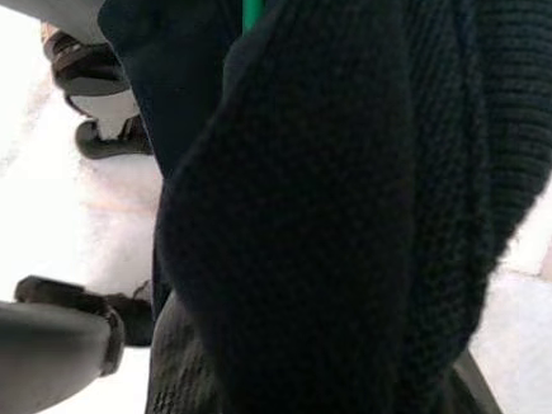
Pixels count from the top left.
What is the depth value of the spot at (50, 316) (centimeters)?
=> It's 33.5 cm away.
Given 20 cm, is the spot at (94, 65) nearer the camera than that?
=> Nope.
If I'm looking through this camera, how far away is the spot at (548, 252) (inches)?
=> Somewhere near 29.7 in.
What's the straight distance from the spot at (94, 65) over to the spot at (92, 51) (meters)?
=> Estimated: 0.014 m.
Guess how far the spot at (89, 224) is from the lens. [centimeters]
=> Estimated at 71.7 cm.
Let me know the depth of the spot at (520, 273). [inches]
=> Approximately 29.4 in.
